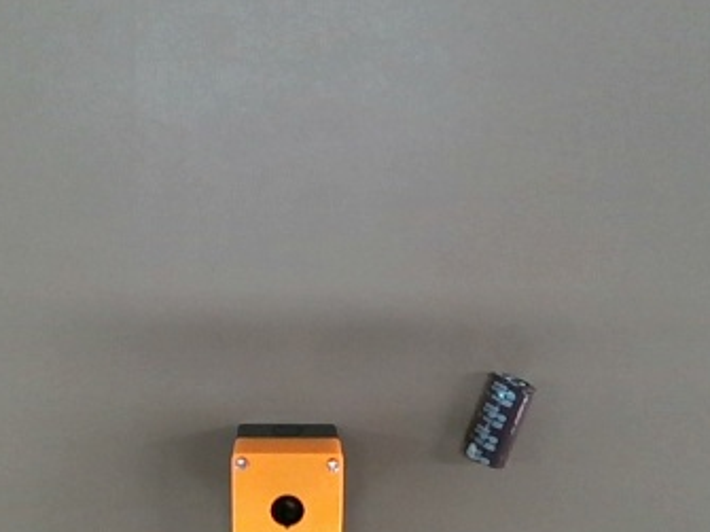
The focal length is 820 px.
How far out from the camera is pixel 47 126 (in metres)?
0.542

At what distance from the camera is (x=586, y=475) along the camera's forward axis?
610 mm

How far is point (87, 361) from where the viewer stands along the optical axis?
566 mm

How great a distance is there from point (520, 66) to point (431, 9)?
0.234ft

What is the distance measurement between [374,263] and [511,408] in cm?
13.7

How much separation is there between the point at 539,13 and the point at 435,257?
0.176 m

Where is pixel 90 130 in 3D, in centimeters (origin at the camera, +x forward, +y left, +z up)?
(54.5, 18.0, 9.2)

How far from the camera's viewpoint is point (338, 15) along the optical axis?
55.0cm

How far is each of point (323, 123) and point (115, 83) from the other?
14.2 cm

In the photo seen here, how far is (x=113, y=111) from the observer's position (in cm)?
54.5

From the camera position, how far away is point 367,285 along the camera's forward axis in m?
0.577

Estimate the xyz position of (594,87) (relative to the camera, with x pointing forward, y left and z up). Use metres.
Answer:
(0.572, -0.161, 0.120)

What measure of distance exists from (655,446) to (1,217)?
49.4 centimetres

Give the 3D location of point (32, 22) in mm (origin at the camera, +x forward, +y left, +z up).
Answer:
(533, 215, 163)

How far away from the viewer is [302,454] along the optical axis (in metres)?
0.531

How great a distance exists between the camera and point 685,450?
61.4cm

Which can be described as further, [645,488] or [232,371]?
[645,488]

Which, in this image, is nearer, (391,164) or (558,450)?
(391,164)

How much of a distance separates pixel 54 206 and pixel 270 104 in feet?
0.537

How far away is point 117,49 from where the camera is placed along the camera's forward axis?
1.772 ft

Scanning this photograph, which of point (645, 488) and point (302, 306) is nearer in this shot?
point (302, 306)
